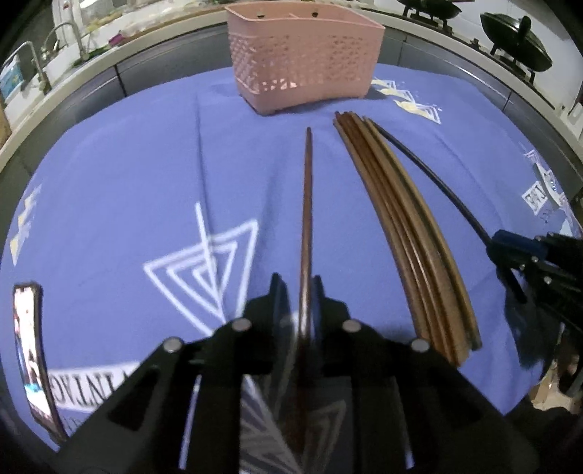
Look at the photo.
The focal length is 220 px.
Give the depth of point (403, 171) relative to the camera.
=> Roughly 17.2 centimeters from the viewpoint.
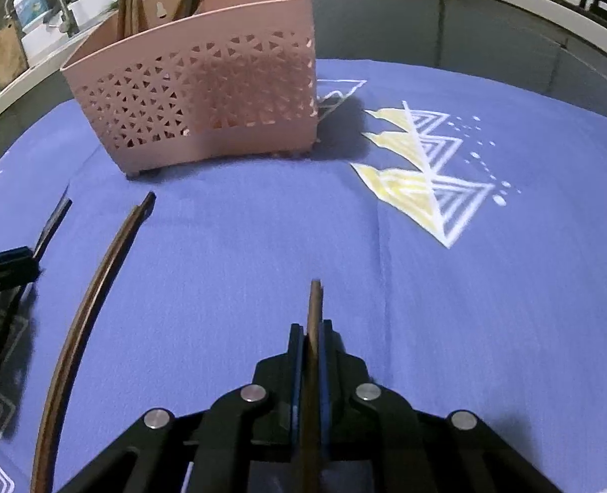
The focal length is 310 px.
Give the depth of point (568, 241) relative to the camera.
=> Roughly 13.5 centimeters from the viewpoint.
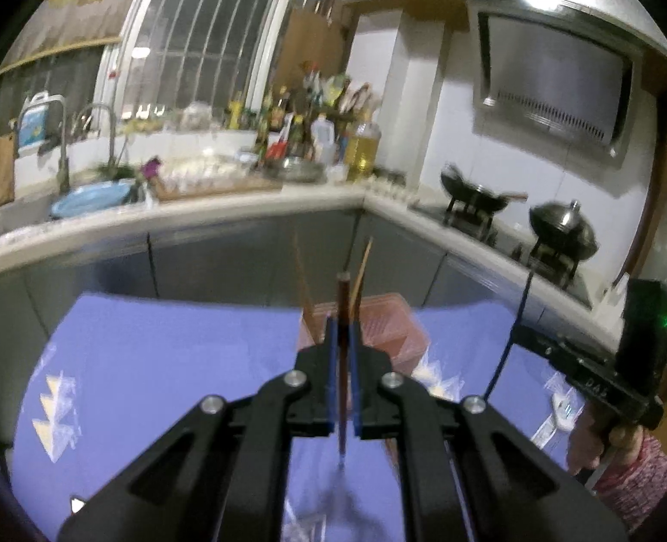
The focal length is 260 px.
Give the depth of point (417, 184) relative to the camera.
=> Roughly 133.1 centimeters from the viewpoint.
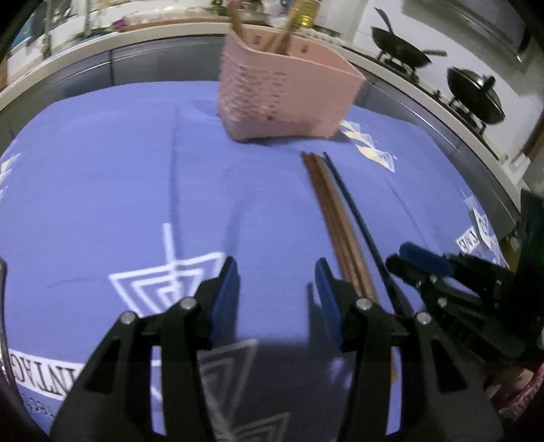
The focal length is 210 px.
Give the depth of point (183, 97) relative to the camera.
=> Roughly 26.0 centimeters from the viewpoint.
